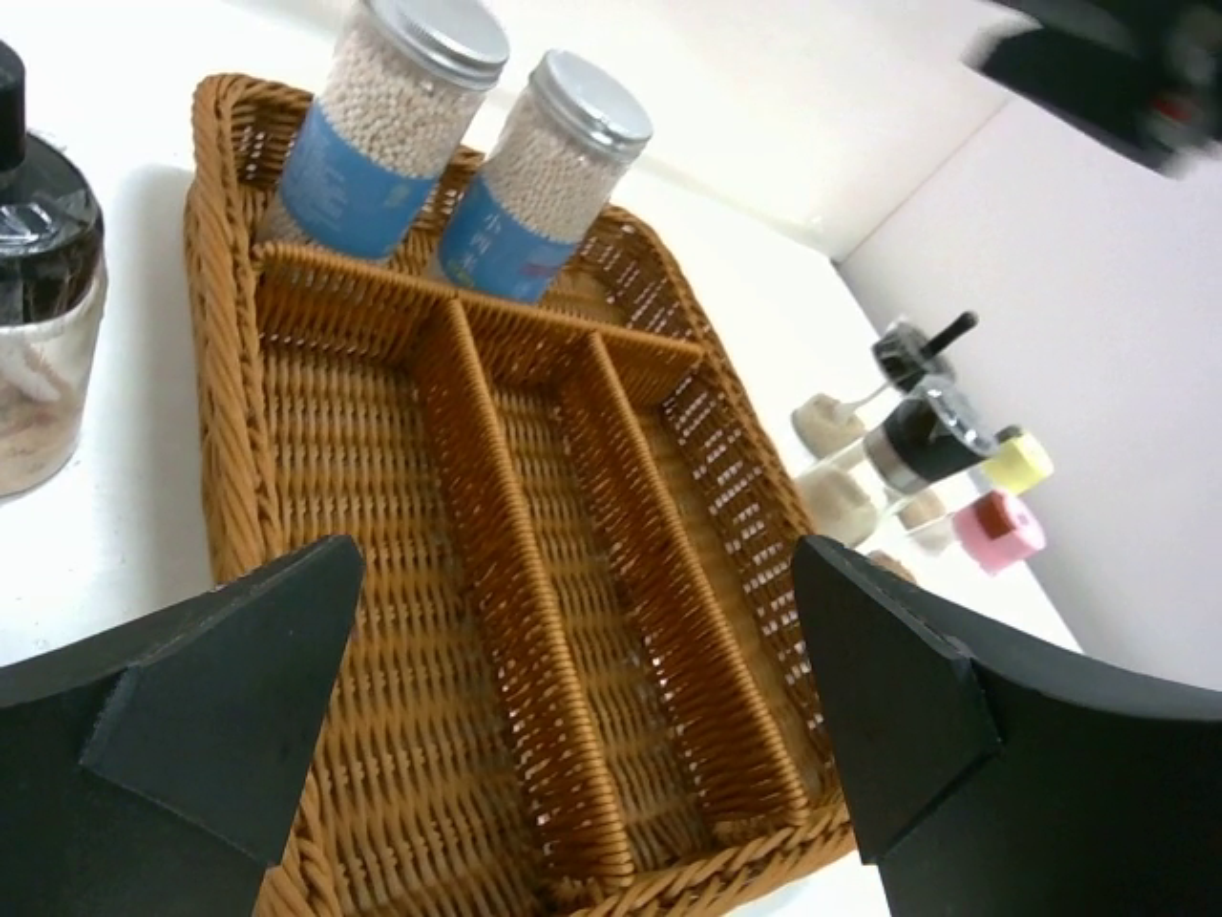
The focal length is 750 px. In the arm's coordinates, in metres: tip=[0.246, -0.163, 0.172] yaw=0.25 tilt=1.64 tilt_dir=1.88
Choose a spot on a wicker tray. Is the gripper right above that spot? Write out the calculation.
Wicker tray: at (575, 725)
Where the gripper would land: (319, 797)
Offset right in the picture: about 0.064 m
Offset up in the picture: about 0.021 m
Picture right, in the arm's axes = (cos(yaw), sin(yaw)) = (cos(0.25), sin(0.25)) = (0.969, 0.247)
Picture up, in the arm's axes = (-sin(yaw), cos(yaw)) = (-0.247, 0.969)
Move = offset right * picture right + offset up * picture up = 0.064 * (0.969, 0.247) + 0.021 * (-0.247, 0.969) = (0.057, 0.036) m
New position = tip + move = (0.246, -0.163) + (0.057, 0.036) = (0.303, -0.127) m
Length of the move = sqrt(0.057^2 + 0.036^2) = 0.067 m
Lined up (within 0.02 m)? 0.067 >= 0.02, so no
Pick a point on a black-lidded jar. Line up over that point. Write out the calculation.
Black-lidded jar: at (52, 262)
Where the gripper would land: (319, 797)
Offset right in the picture: about -0.124 m
Offset up in the picture: about 0.075 m
Picture right, in the arm's axes = (cos(yaw), sin(yaw)) = (cos(0.25), sin(0.25)) = (0.969, 0.247)
Picture up, in the arm's axes = (-sin(yaw), cos(yaw)) = (-0.247, 0.969)
Move = offset right * picture right + offset up * picture up = -0.124 * (0.969, 0.247) + 0.075 * (-0.247, 0.969) = (-0.139, 0.042) m
New position = tip + move = (0.246, -0.163) + (-0.139, 0.042) = (0.107, -0.121) m
Length of the move = sqrt((-0.139)^2 + 0.042^2) = 0.145 m
Lined up before the move (within 0.02 m)? 0.145 >= 0.02, so no
